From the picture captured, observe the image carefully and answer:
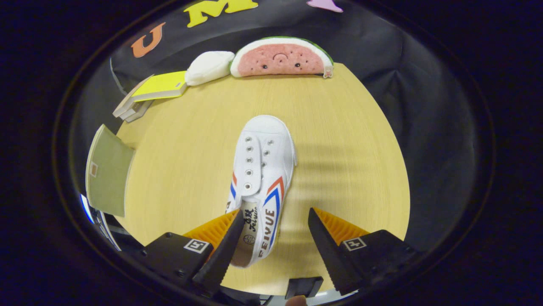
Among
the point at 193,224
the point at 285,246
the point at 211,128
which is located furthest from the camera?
the point at 211,128

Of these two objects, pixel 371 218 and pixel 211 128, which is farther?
pixel 211 128

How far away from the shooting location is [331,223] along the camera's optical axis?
10.7cm

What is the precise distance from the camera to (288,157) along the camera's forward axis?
183mm

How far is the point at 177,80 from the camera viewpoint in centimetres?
34.7

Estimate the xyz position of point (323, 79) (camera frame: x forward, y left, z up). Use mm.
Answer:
(321, -139, 256)

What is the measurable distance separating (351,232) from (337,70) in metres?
0.528

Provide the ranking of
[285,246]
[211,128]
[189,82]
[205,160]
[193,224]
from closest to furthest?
[285,246]
[193,224]
[205,160]
[211,128]
[189,82]

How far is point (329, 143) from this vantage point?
0.730 ft

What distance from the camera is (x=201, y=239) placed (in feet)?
0.253

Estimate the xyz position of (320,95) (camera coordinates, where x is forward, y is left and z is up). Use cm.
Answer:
(28.4, -10.6, 16.5)

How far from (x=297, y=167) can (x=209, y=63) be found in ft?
1.431

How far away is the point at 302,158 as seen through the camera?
0.706 ft

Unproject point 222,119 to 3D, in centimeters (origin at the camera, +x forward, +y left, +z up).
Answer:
(27.4, 11.5, 9.2)

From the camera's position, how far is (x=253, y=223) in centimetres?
14.2

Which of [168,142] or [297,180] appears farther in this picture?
[168,142]

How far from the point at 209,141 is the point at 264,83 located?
237 mm

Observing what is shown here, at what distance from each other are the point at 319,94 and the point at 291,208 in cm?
28.6

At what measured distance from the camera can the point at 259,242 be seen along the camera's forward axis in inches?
4.92

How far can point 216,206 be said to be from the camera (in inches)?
7.48

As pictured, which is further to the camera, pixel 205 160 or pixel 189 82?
pixel 189 82

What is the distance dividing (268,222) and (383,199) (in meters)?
0.191

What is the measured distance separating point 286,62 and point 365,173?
0.351 m
